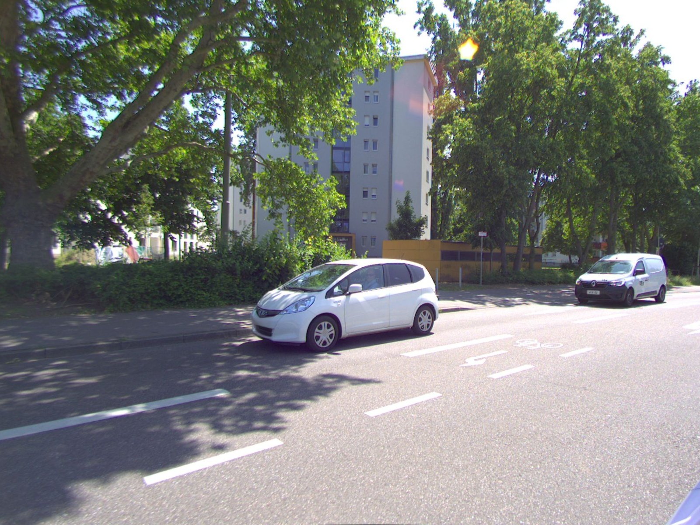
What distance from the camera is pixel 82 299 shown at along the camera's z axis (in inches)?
448

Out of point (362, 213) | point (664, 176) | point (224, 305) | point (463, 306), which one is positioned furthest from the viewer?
point (362, 213)

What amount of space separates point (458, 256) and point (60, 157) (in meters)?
19.3

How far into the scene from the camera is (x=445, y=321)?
10.4 metres

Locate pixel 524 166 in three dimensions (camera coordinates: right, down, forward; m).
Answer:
(8.97, -4.75, 21.80)

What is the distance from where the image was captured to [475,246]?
2356 centimetres

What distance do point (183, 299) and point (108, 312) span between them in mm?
1739

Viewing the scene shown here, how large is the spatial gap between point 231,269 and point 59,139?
9.32 metres

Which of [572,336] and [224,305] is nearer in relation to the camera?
[572,336]

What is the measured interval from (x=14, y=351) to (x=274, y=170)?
13.7m

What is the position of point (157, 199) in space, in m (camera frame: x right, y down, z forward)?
(-13.71, -4.33, 31.81)

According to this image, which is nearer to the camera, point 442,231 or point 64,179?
point 64,179

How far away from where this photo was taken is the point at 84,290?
11085mm

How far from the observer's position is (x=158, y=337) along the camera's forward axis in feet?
25.7

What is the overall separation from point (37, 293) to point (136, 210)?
17.2 meters

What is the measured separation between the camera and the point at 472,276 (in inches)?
908

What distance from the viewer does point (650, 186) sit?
92.1 feet

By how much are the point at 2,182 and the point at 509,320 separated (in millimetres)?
13367

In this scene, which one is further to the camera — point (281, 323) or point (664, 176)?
point (664, 176)

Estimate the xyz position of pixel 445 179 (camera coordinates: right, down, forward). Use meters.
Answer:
(4.83, -4.05, 21.73)

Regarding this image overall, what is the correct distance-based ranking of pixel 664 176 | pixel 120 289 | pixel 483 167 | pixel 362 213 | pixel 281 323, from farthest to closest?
pixel 362 213
pixel 664 176
pixel 483 167
pixel 120 289
pixel 281 323

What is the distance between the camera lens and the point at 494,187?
67.9 ft

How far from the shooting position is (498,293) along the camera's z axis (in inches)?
686
